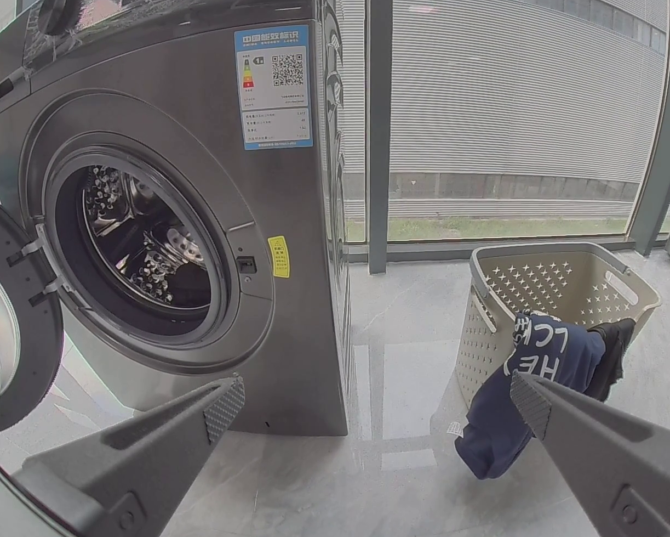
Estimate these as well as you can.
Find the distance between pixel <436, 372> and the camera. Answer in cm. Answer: 71.9
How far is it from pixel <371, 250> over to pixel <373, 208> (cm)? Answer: 17.2
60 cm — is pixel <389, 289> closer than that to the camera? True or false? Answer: false
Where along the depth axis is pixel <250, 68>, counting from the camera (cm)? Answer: 21.4
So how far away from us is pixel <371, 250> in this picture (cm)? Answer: 106.4
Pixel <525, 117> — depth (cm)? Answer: 87.7
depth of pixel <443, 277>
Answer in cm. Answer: 106.2
